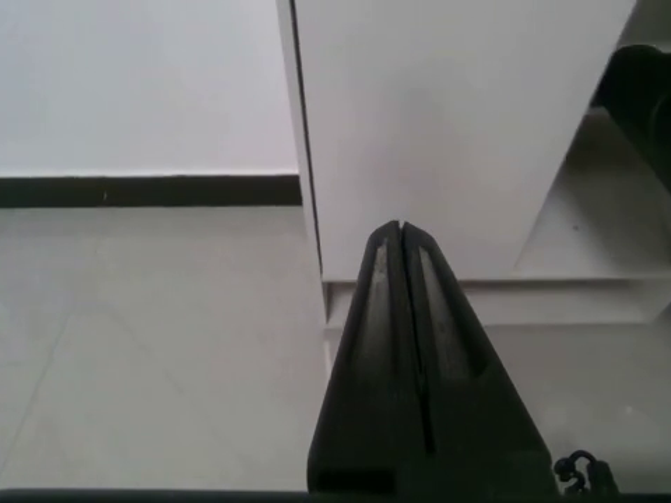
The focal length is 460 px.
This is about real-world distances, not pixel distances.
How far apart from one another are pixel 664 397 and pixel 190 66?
694 mm

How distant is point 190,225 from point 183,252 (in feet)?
0.149

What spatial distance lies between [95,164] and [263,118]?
0.836 ft

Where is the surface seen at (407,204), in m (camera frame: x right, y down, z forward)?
(0.063, -0.041, 0.398)

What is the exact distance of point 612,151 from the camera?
0.570m

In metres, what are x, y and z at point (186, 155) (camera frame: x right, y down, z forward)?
(-0.202, -0.131, 0.646)

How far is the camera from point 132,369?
577 millimetres

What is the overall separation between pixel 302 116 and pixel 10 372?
0.515 meters

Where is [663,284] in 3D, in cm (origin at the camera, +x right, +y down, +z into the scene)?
(41.1, 4.1, 54.8)

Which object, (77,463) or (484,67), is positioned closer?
(484,67)

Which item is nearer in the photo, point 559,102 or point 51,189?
point 559,102

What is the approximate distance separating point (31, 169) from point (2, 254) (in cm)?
12.8

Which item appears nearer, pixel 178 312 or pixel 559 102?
pixel 559 102

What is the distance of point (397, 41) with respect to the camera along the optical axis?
11.17 inches

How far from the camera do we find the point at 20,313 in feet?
2.057

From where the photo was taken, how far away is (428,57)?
293 mm

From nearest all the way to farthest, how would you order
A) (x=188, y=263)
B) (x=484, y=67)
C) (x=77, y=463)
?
1. (x=484, y=67)
2. (x=77, y=463)
3. (x=188, y=263)

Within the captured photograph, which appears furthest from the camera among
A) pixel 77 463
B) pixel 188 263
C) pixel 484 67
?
pixel 188 263

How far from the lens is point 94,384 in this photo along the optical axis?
0.569 metres

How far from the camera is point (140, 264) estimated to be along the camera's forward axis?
0.658 m

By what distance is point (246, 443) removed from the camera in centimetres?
52.1

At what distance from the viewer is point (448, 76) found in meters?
0.302

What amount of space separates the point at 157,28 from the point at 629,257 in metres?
0.580
